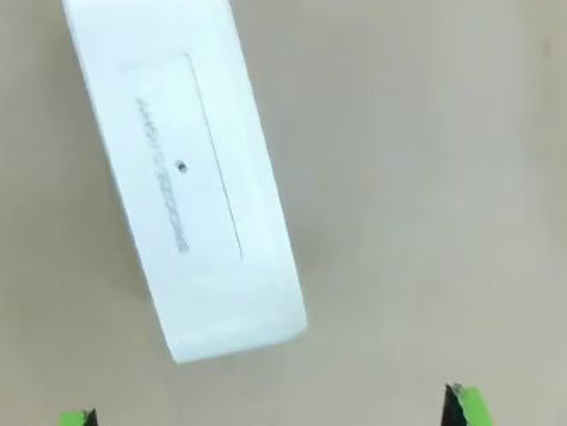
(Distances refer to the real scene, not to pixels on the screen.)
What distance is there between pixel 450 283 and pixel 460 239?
0.072 ft

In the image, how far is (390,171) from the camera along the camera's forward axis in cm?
27.4

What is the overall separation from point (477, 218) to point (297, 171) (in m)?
0.092

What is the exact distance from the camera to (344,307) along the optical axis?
0.282 metres

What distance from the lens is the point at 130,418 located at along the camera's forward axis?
10.73 inches

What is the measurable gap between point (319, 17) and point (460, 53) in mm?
68

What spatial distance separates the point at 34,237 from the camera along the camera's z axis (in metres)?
0.250

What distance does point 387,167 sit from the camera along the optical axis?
274 millimetres

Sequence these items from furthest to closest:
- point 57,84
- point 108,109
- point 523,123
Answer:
point 523,123, point 57,84, point 108,109

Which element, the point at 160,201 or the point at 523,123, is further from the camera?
the point at 523,123

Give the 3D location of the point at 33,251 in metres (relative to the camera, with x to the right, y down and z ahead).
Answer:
(-0.107, 0.016, 0.251)

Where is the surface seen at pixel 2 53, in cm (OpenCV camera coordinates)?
(-11.6, -6.8, 23.3)

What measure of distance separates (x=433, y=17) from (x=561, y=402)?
223mm

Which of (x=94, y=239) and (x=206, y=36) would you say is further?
(x=94, y=239)

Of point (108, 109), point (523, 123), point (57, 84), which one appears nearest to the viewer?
point (108, 109)

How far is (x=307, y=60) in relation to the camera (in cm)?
25.9

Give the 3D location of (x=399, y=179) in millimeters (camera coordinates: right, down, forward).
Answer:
(52, -15, 276)

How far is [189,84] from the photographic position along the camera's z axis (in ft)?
0.596

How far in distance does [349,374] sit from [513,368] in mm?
93

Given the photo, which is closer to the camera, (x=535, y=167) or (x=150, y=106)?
(x=150, y=106)

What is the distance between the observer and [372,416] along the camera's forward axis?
29.7 centimetres

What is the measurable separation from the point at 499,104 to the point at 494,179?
0.117 ft

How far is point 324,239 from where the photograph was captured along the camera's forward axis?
0.900ft
